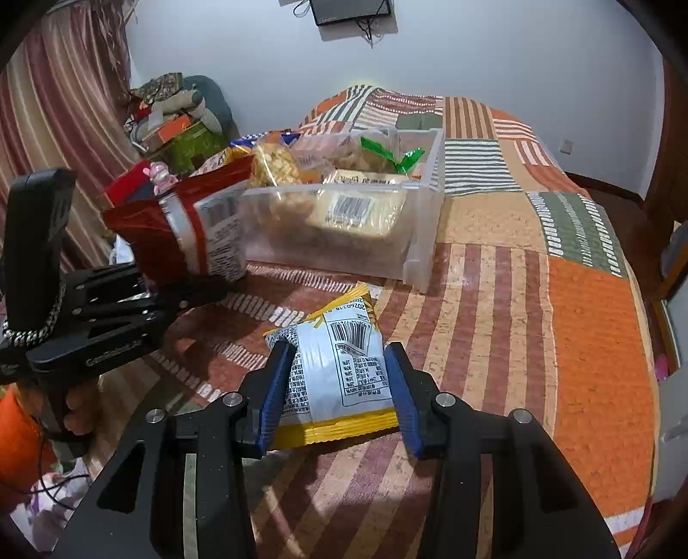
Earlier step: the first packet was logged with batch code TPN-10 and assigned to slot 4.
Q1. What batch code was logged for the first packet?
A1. TPN-10

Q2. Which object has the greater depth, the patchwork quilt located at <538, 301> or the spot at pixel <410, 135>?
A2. The spot at pixel <410, 135>.

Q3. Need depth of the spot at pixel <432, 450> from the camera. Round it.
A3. 6 centimetres.

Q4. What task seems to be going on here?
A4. Packaged snacks are being picked up and moved with grippers.

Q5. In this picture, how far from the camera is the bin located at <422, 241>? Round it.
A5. 15 centimetres.

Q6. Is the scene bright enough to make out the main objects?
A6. Yes, the room is lit well enough to see the main objects clearly.

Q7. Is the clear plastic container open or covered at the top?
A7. Open at the top

